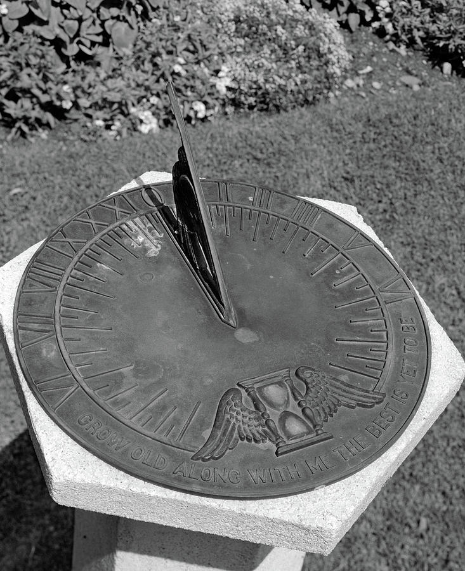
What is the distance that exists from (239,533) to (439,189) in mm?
3066

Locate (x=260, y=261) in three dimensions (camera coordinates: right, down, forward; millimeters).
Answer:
(92, -79, 2188)

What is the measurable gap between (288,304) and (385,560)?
149 centimetres

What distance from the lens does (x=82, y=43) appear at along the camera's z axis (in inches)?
171

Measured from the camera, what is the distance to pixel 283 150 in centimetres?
419

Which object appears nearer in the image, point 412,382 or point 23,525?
point 412,382

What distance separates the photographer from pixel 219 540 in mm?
2041

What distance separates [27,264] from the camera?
210cm

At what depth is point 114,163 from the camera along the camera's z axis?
399 centimetres

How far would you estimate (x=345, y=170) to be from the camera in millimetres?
4156

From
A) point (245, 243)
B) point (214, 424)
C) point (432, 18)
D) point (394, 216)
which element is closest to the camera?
point (214, 424)

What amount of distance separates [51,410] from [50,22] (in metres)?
3.25

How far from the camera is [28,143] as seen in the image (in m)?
4.20

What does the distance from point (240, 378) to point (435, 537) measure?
5.36 ft

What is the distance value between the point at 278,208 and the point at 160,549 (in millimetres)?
1219

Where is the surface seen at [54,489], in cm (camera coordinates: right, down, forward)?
(-45, 51, 167)

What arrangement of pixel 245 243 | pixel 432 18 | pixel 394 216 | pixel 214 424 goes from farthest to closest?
1. pixel 432 18
2. pixel 394 216
3. pixel 245 243
4. pixel 214 424

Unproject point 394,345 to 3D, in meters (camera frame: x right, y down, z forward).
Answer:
(0.48, 0.18, 1.97)

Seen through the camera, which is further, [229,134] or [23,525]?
[229,134]

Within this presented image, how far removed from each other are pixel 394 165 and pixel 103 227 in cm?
255

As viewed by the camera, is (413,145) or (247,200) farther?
(413,145)

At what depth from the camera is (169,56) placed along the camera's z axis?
437 centimetres

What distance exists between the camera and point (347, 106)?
4645 mm
